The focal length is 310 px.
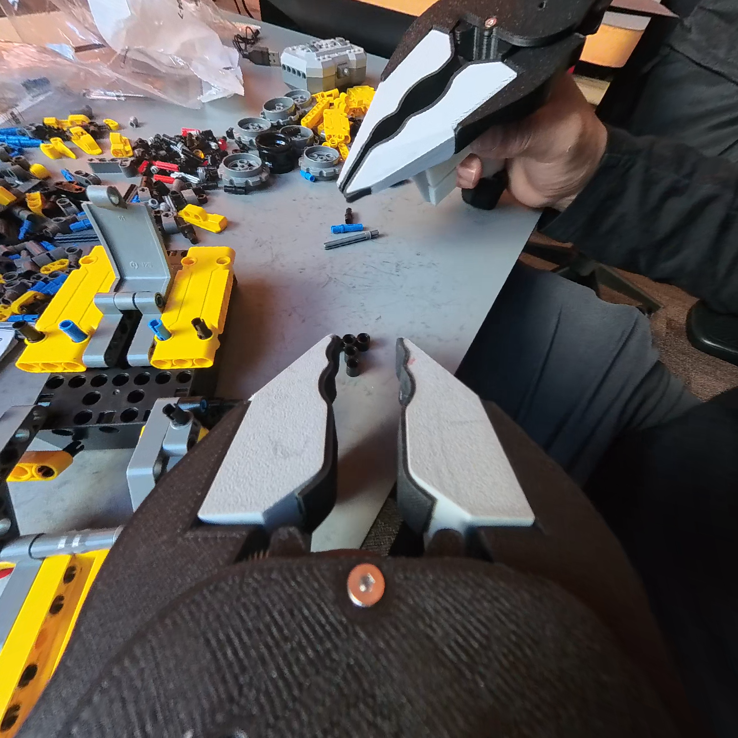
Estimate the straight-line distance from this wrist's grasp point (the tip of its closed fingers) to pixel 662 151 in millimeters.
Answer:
262

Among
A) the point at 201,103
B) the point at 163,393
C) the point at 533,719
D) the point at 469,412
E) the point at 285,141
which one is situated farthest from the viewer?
the point at 201,103

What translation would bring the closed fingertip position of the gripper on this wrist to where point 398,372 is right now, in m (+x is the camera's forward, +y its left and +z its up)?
(-0.019, -0.013, -0.017)

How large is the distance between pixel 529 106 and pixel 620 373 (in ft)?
0.666

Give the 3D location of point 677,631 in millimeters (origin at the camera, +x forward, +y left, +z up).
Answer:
(132, -131, -112)

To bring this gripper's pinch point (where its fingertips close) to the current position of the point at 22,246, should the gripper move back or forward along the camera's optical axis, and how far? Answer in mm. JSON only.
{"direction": "forward", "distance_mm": 38}

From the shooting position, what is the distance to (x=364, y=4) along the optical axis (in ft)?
1.519

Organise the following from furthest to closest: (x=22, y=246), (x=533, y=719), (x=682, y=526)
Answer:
(x=22, y=246) → (x=682, y=526) → (x=533, y=719)

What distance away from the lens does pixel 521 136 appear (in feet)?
0.632

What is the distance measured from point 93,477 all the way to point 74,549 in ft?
0.122

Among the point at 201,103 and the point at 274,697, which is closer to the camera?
the point at 274,697

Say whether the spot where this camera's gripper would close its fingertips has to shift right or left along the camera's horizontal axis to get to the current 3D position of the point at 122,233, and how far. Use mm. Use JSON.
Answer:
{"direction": "left", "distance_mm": 106}

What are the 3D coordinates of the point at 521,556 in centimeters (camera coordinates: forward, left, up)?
(5.7, -2.8, -3.5)

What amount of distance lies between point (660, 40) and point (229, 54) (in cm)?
85.9

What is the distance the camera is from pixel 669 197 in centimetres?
22.6

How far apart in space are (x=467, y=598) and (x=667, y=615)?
166 millimetres

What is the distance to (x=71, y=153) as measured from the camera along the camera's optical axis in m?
0.254

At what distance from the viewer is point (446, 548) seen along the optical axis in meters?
0.058

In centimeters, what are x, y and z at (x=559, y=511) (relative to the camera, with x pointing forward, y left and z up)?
(6.4, -4.0, -3.0)

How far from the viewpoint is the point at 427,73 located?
17.2 cm

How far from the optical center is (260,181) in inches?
9.76

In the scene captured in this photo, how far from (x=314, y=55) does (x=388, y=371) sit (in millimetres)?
395

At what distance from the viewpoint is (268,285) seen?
0.651 feet

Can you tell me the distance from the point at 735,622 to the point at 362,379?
17.8 cm

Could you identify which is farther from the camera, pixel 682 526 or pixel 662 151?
pixel 662 151

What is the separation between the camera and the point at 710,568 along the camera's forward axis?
0.136 m

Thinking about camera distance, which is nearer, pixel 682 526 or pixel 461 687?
pixel 461 687
